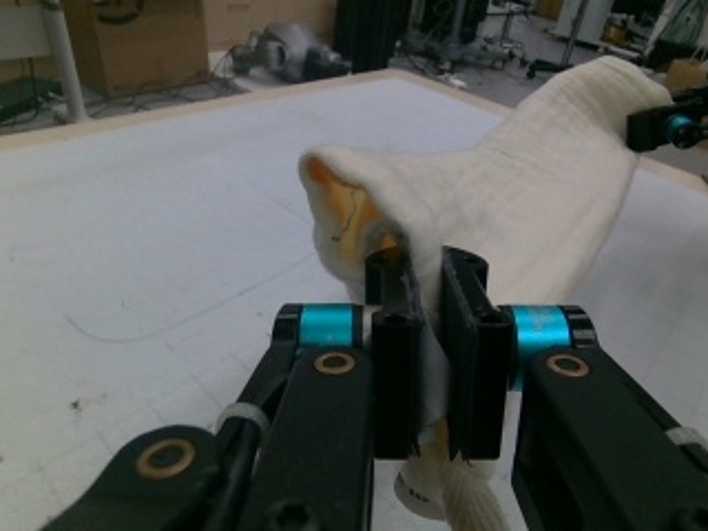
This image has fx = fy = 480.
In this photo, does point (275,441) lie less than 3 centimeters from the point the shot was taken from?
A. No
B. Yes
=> A
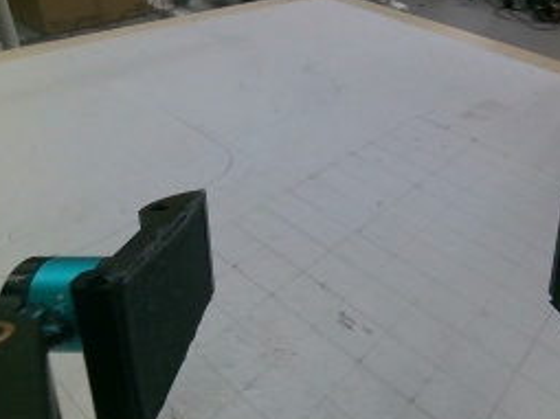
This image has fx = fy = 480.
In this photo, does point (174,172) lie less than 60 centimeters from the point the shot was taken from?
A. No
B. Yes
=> B
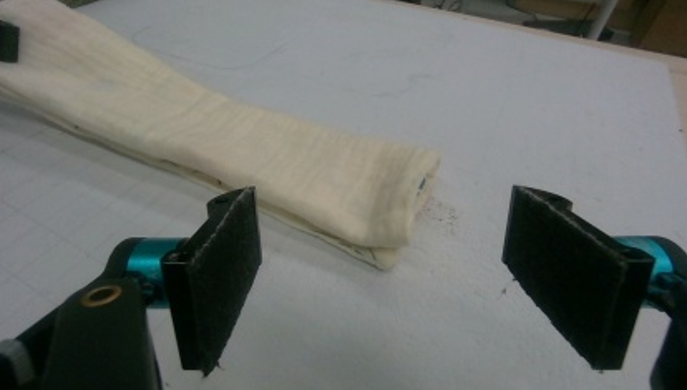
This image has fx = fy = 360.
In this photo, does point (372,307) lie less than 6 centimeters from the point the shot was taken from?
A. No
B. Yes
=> A
